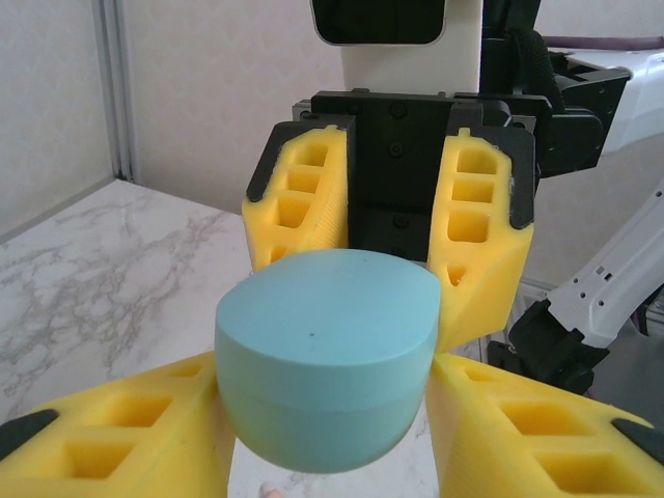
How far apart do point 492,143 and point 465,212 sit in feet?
0.096

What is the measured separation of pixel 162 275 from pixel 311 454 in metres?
0.582

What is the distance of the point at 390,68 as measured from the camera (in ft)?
0.496

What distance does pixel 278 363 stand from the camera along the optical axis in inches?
2.43

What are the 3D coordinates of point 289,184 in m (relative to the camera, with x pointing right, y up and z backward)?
(-0.012, 0.021, -0.130)

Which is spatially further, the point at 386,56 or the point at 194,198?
the point at 194,198

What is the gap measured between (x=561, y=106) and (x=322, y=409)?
0.213 m

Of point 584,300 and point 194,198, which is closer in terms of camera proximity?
point 584,300

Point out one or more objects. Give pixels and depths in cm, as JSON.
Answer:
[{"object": "case", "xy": [324, 321], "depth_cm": 7.2}]

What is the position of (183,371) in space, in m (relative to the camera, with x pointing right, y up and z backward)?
(-0.029, -0.024, -0.079)

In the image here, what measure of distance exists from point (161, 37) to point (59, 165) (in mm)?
285

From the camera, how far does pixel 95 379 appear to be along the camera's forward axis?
1.448 feet

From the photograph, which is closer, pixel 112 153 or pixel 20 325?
pixel 20 325

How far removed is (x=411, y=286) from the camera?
0.285 ft

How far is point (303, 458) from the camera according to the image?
67mm

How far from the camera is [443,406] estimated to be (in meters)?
0.079

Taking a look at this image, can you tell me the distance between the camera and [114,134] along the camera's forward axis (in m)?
0.800

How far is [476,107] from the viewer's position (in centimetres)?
13.2
